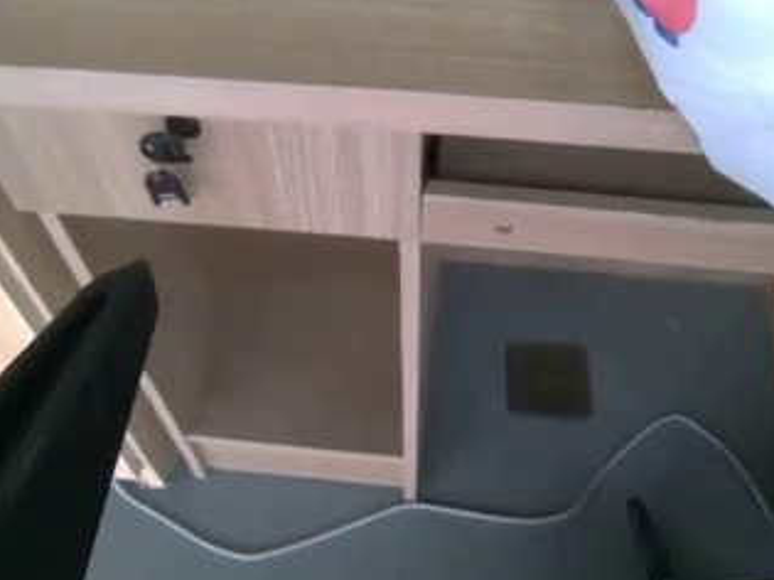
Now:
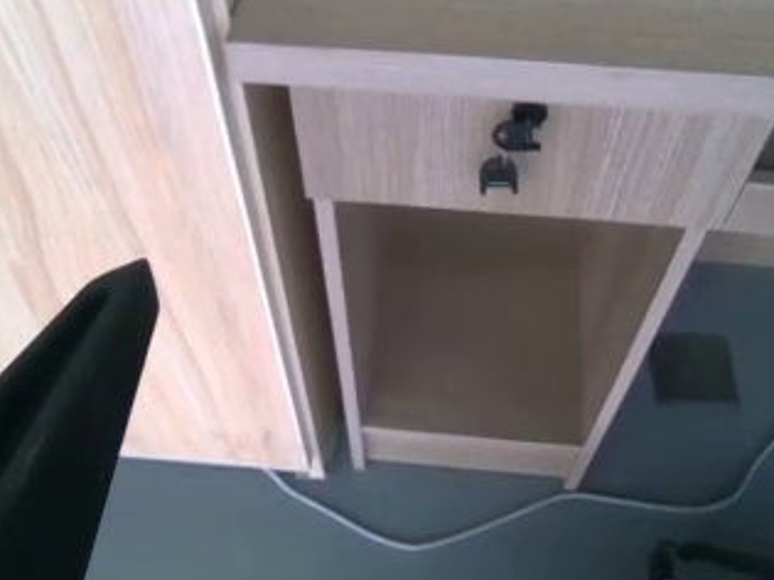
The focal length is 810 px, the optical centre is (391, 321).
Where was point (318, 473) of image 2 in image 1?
[155, 482]
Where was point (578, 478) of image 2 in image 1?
[413, 487]
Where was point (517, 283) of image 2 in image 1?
[358, 293]
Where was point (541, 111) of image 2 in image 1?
[193, 125]
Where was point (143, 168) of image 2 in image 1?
out of view
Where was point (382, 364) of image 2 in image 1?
[213, 374]
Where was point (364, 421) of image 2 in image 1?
[189, 431]
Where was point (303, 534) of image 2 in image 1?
[137, 543]
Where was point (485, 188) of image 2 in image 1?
[158, 200]
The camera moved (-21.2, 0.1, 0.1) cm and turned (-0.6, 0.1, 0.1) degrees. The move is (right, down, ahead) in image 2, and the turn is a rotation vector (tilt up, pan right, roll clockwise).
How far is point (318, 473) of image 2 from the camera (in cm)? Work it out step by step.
In image 1: (155, 482)
Lens distortion: small
Without the rotation = (155, 482) rotated by (0.6, -0.1, -0.1) degrees = (154, 474)
Disparity in x = 154 − 318 = -164 px
Pixels from centre = 154 − 391 = -237 px
Depth = (focal length × move right − pixels from centre × move ahead) / disparity = (810 × (-21.2) − (-237) × 0.1) / (-164) = (-17172 − (-23.7)) / (-164) = -17148.3 / (-164) = 104.6 cm
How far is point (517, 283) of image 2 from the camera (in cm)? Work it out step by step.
In image 1: (358, 293)
Lens distortion: small
Without the rotation = (358, 293) rotated by (0.6, -0.1, -0.1) degrees = (357, 285)
Disparity in x = 357 − 517 = -160 px
Pixels from centre = 357 − 391 = -34 px
Depth = (focal length × move right − pixels from centre × move ahead) / disparity = (810 × (-21.2) − (-34) × 0.1) / (-160) = (-17172 − (-3.4)) / (-160) = -17168.6 / (-160) = 107.3 cm
